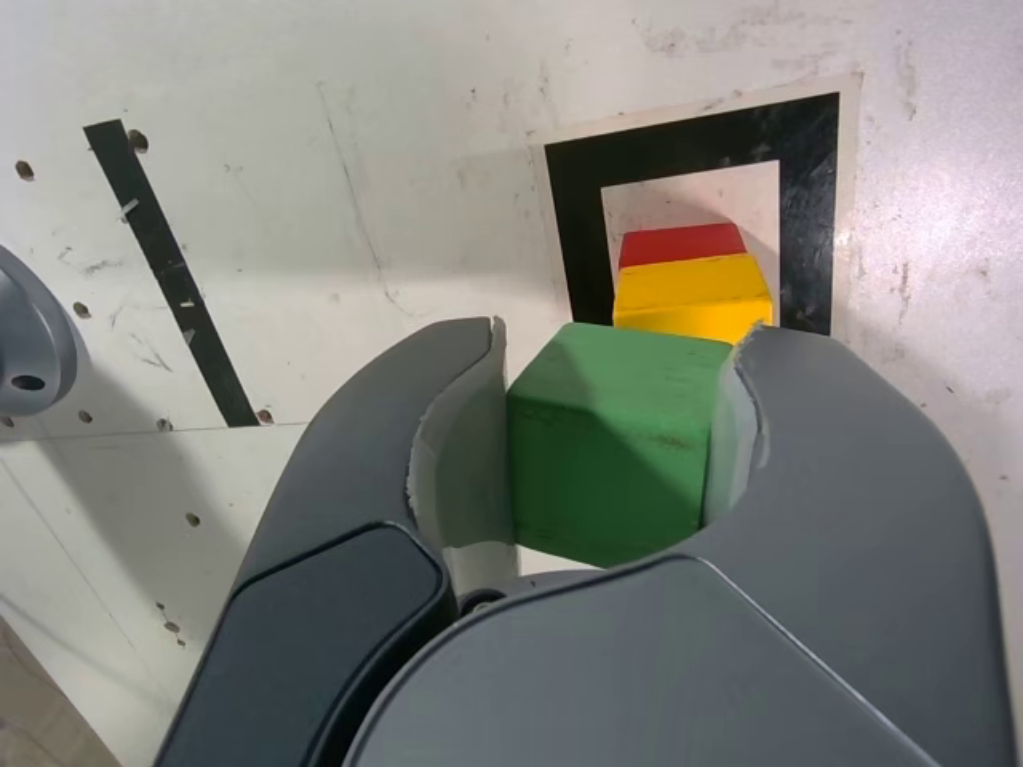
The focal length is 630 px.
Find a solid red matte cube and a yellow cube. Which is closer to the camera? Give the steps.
Solid red matte cube: at (656, 246), depth ≈ 21.2 cm
Yellow cube: at (715, 296), depth ≈ 16.5 cm
Depths: 16.5 < 21.2
Closer to the camera: yellow cube
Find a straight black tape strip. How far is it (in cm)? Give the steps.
Location: (107, 139)
Opposite edges: (101, 123), (241, 425)
Apparent span = √((241 − 101)² + (425 − 123)²) = 333 px
Real span ≈ 14.8 cm
Depth = focal length × real span / apparent span = 630 × 14.8 / 333 = 28.0 cm
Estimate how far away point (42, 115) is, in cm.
26.0
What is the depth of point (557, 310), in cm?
25.6
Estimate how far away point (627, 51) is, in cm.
20.6
